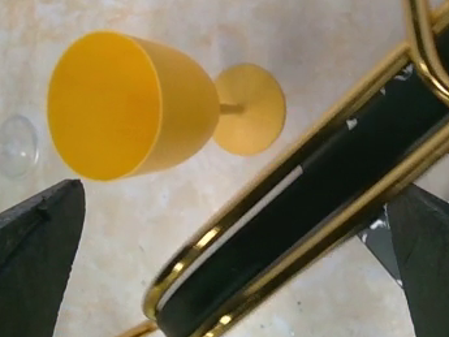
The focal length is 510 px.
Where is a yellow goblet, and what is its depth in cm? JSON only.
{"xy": [136, 106], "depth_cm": 33.4}
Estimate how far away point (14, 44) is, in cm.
55.0
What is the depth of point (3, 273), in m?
0.10
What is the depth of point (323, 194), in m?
0.10
